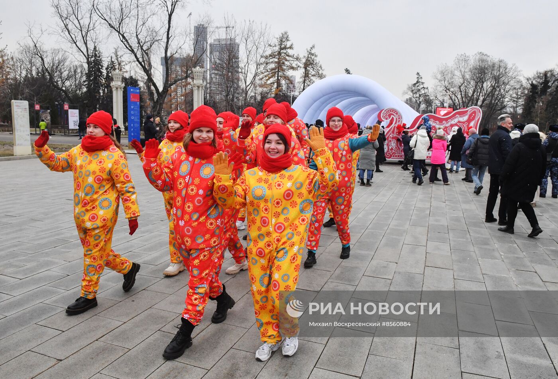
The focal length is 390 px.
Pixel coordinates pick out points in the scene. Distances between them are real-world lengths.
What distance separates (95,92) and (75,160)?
48.0 meters

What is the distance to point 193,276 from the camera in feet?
9.05

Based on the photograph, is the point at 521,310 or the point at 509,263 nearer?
the point at 521,310

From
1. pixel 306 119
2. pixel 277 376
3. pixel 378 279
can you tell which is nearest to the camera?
pixel 277 376

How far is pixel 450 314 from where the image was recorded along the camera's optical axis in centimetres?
341

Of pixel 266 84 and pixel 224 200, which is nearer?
pixel 224 200

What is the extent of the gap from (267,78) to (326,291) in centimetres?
3862

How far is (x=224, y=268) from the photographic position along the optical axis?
451cm

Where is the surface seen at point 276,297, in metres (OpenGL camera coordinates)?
(-0.01, -0.71, -2.55)

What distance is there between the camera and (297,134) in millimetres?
4738

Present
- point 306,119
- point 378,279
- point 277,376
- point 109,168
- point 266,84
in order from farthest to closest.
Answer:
point 266,84, point 306,119, point 378,279, point 109,168, point 277,376

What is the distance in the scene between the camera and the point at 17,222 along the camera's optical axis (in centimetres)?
610

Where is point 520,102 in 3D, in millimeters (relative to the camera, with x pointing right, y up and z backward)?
(29605, 10708, -47469)

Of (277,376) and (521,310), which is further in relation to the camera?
(521,310)

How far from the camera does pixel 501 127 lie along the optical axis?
7.05 m

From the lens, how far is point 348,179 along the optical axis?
465cm

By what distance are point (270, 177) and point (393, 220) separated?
4.71 m

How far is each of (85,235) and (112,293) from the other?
0.76 metres

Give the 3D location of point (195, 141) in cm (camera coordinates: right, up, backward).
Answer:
(-62, 36, -286)

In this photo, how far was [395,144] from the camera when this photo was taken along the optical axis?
54.4ft

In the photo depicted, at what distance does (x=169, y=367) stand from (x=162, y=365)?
2.6 inches

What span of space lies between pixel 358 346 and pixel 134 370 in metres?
1.59

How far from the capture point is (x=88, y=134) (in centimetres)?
335
